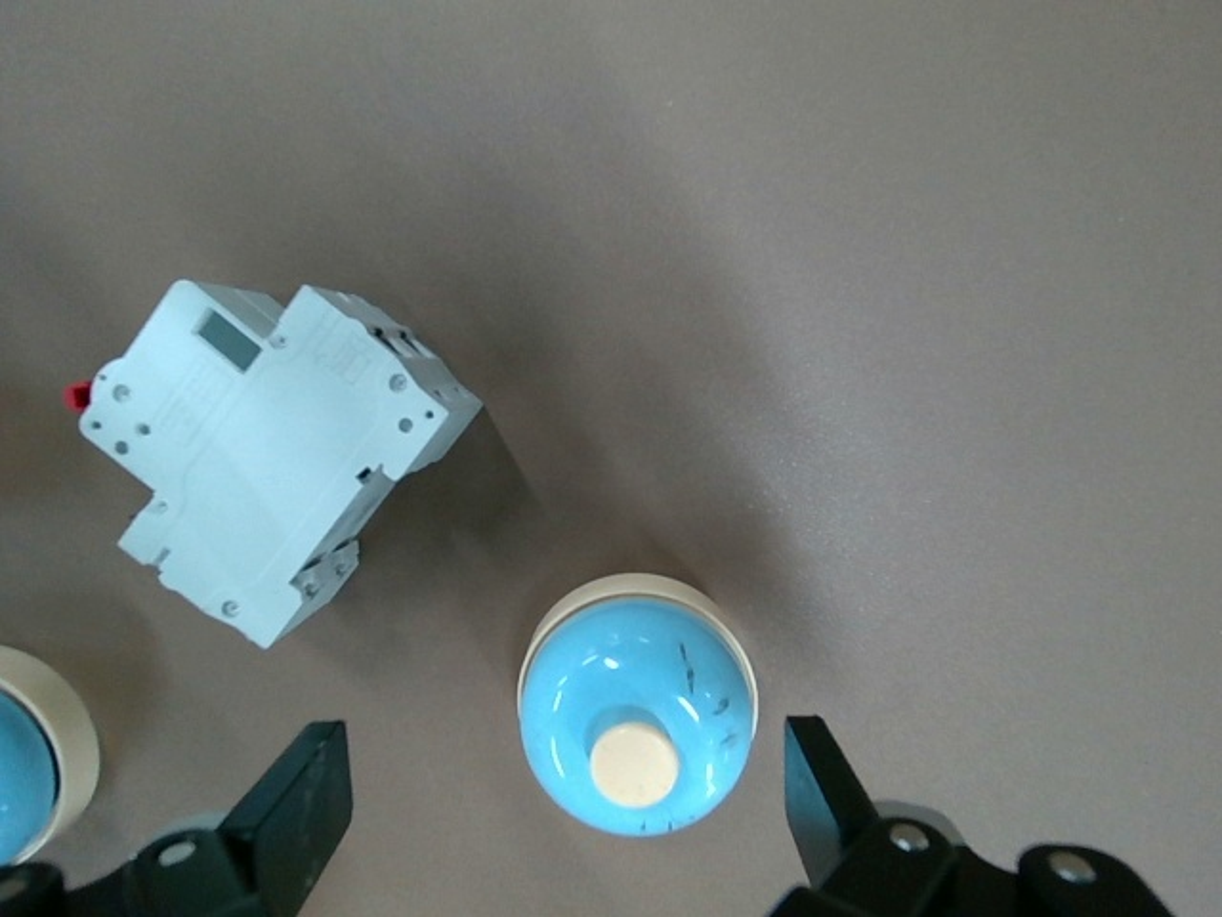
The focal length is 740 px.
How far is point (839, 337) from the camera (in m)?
0.190
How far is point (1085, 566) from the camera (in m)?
0.194
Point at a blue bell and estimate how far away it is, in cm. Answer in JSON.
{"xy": [636, 726], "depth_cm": 16.3}
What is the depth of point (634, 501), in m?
0.198
